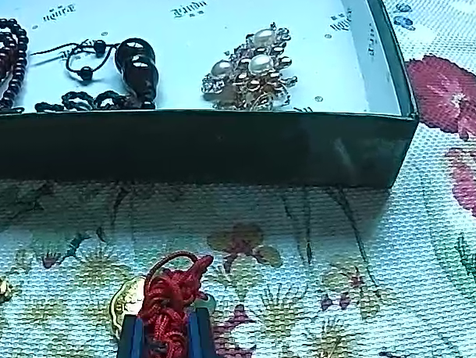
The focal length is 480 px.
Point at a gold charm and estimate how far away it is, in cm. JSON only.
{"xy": [128, 302], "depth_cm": 13.8}
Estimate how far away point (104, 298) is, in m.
0.145
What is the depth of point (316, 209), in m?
0.153
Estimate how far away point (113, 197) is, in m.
0.167
